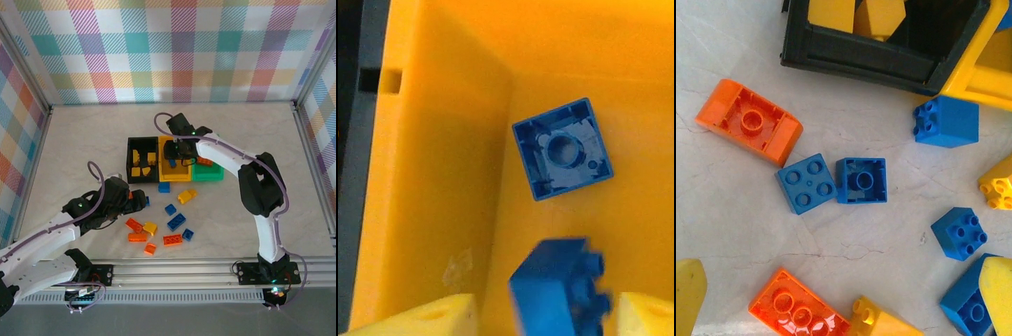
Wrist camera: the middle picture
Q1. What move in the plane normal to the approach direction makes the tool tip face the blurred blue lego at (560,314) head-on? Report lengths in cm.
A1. right 0.4 cm, down 1.9 cm

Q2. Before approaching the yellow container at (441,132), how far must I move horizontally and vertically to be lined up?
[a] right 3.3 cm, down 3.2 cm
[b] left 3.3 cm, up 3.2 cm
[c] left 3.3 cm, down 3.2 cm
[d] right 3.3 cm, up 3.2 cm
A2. [b]

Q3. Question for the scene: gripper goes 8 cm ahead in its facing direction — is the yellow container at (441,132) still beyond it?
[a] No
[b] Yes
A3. [a]

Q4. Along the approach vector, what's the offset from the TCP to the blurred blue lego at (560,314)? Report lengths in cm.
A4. 1.7 cm

